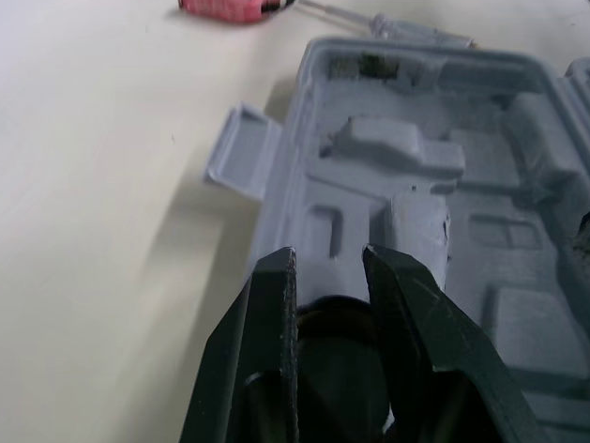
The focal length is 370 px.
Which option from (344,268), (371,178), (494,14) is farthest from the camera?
(494,14)

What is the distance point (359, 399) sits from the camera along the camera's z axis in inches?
3.58

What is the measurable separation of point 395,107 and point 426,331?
0.135m

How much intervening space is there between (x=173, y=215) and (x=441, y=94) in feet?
0.454

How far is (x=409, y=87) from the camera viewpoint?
0.609ft

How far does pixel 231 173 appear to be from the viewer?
0.123 metres

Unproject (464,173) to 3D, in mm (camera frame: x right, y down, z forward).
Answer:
(67, -19, 144)

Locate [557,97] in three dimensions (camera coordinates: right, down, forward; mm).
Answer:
(115, -54, 160)

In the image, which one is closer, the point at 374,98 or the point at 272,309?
the point at 272,309

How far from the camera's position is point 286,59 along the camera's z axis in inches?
8.31

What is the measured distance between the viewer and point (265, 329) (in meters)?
0.065

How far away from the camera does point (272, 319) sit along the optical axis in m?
0.067

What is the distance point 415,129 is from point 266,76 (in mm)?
93

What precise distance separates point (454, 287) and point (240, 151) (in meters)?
0.084

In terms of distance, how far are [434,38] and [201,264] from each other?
0.637 ft

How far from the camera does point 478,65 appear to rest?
0.602ft

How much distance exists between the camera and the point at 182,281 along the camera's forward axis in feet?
0.401

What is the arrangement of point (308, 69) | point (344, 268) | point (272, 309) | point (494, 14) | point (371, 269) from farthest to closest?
point (494, 14), point (308, 69), point (344, 268), point (371, 269), point (272, 309)

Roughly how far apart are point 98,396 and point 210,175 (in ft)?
0.230

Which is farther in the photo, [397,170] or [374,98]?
[374,98]

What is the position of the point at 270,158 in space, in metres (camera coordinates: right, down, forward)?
(-0.009, -0.023, 0.132)

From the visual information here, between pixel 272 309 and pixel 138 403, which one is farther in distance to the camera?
pixel 138 403

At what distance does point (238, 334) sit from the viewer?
0.222 ft
